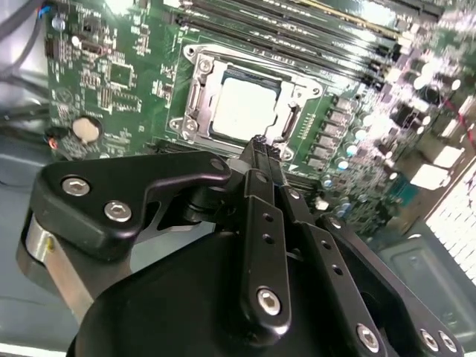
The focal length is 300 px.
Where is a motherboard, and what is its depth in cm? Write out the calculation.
Location: (358, 87)
Edges: (52, 118), (462, 118)
Span in the image = 462 − 52 = 410 px
True span ≈ 30.8 cm
Depth = focal length × true span / span in the image = 300 × 30.8 / 410 = 22.5 cm
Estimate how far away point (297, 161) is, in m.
0.248
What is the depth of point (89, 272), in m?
0.066
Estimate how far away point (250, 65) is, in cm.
20.4
